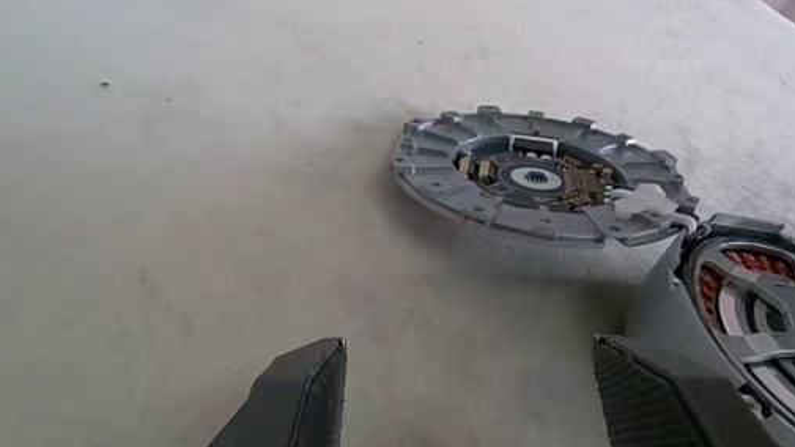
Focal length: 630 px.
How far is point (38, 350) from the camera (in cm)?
12.1
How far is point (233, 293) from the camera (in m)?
0.14
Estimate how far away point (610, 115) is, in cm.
25.7
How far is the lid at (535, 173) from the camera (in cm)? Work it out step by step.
Actual span ≈ 8.6 cm
Opposite edges: (398, 145), (693, 206)
Span in the image = √((693 - 398)² + (206 - 145)²) = 301 px
Distance = focal length · actual span / span in the image = 630 · 8.6 / 301 = 18.0 cm
